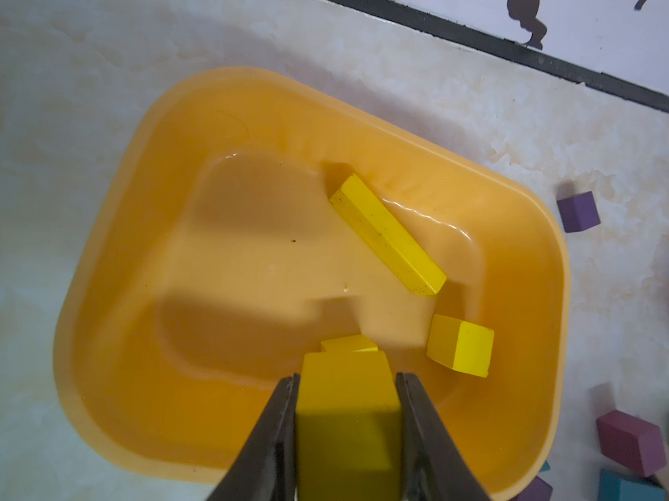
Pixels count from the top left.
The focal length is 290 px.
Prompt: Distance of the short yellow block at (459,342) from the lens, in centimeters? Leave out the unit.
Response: 19

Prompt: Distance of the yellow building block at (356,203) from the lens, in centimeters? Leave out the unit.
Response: 18

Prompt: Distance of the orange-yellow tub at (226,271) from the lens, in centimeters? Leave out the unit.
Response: 18

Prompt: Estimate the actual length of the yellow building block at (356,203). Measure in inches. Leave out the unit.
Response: 3

